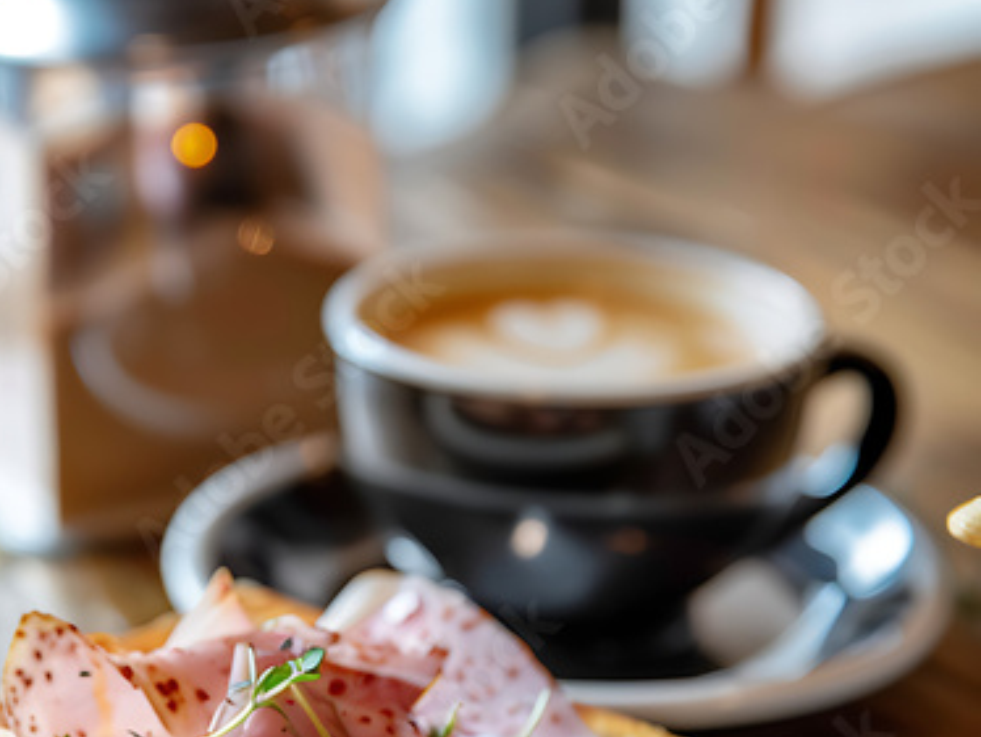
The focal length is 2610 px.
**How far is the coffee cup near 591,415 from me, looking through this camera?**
About 47.8 cm.

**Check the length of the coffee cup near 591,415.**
About 10.6 cm.

